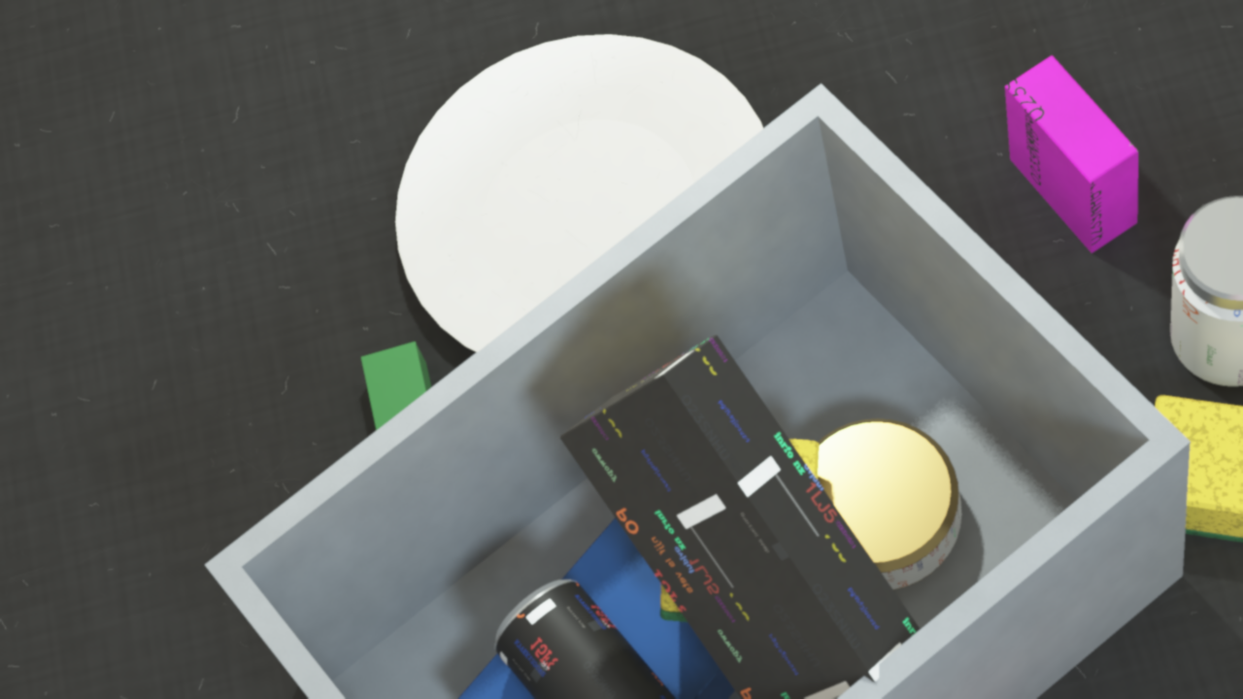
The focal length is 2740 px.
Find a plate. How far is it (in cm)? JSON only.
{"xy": [554, 171], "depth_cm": 154.6}
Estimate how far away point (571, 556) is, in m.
1.44
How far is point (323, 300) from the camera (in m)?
1.54
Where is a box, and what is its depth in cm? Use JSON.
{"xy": [740, 530], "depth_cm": 122.2}
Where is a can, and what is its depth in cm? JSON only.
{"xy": [893, 495], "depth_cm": 139.1}
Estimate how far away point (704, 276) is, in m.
1.38
